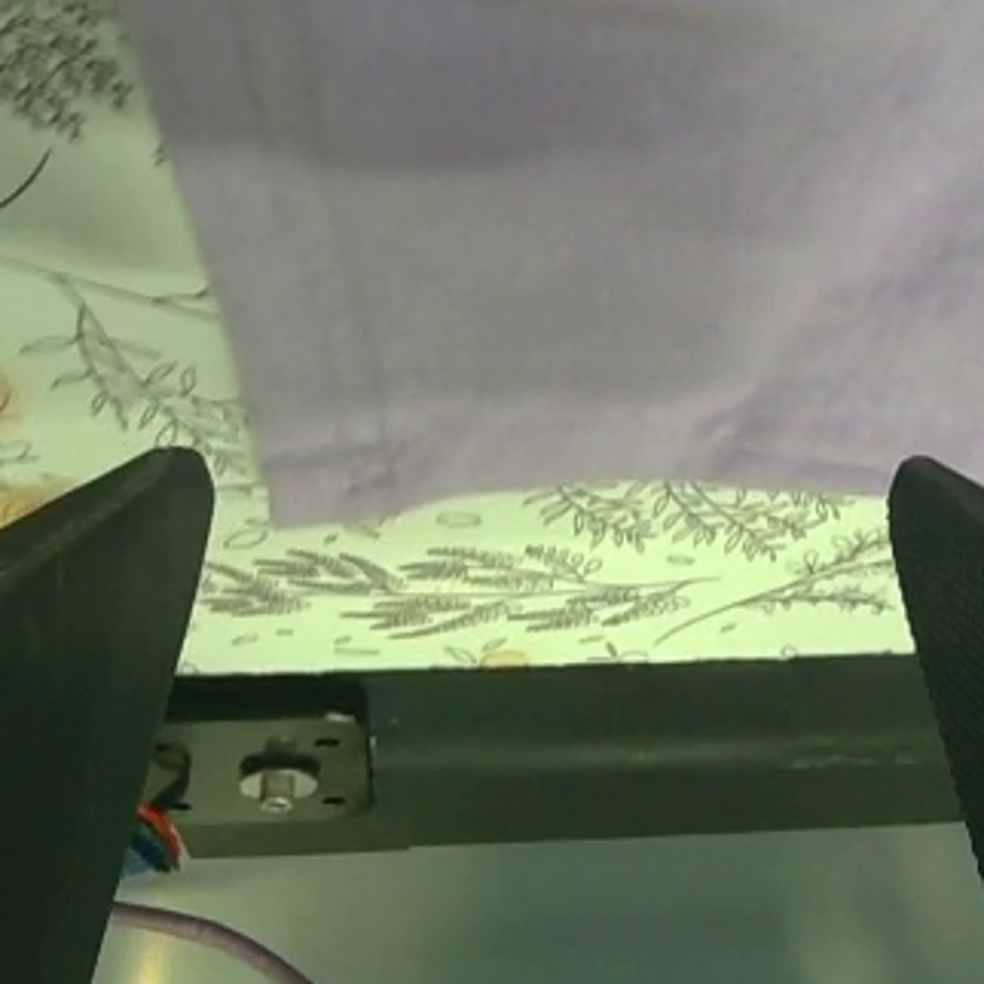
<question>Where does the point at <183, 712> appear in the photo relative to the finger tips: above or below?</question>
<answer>below</answer>
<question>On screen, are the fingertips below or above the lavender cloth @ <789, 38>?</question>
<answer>below</answer>
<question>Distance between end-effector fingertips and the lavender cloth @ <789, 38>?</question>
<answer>62 millimetres</answer>
